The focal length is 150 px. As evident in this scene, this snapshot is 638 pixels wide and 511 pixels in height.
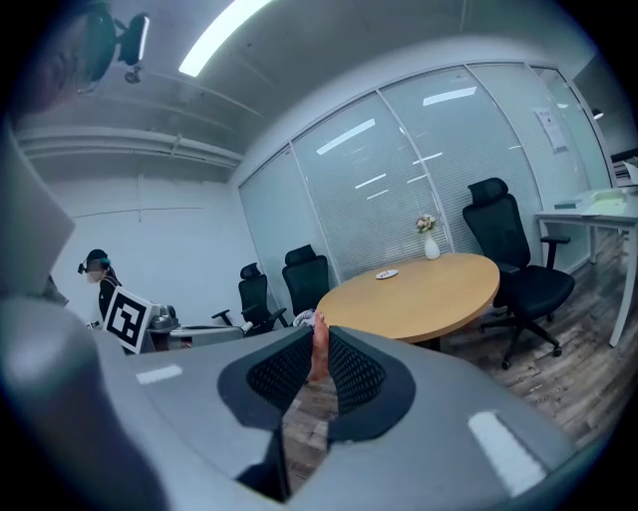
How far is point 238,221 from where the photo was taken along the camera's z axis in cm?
203.1

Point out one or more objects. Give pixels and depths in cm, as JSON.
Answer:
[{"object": "plate", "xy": [387, 272], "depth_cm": 98.5}]

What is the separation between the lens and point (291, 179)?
1597 mm

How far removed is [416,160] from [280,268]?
1843mm

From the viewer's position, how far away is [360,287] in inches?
36.28

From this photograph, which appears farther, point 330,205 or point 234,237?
point 234,237

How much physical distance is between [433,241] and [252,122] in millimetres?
2744

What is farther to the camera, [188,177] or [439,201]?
[188,177]

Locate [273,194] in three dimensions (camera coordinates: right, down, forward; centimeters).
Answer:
(-58.2, -72.6, 174.7)

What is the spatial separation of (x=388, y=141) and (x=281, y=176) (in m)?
1.21

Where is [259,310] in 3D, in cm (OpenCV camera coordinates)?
(-71.7, 68.3, 163.2)

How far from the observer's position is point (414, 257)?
46.04 inches

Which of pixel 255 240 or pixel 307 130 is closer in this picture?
pixel 307 130

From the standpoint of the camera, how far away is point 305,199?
1.56 m

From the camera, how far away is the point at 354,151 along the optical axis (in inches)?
49.02

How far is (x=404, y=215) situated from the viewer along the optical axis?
3.794 feet

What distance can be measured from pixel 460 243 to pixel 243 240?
8.120ft

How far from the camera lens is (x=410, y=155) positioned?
3.380 feet
